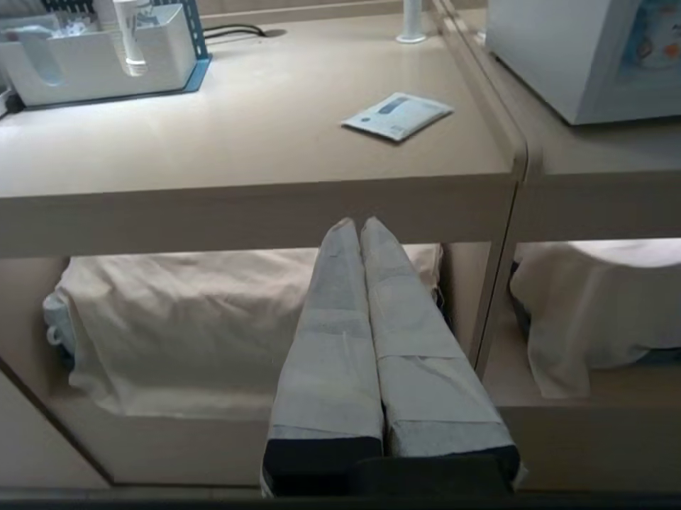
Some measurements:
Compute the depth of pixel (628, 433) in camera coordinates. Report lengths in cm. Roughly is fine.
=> The camera is 89 centimetres from pixel (628, 433).
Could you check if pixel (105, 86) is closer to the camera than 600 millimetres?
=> no
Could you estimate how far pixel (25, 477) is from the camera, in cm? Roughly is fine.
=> It's roughly 108 centimetres from the lens.
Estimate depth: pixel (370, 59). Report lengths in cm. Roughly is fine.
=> I'd say 81 centimetres.
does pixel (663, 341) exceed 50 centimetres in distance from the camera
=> yes
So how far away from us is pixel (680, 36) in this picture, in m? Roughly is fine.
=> It's 0.53 metres away.
